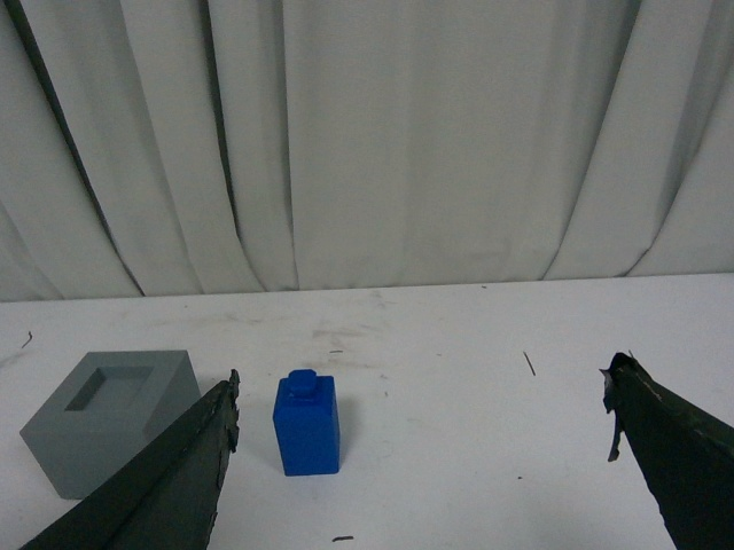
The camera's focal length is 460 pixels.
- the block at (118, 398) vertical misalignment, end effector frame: down: 19.9 centimetres
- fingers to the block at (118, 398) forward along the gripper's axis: 19.6 centimetres
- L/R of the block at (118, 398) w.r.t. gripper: left
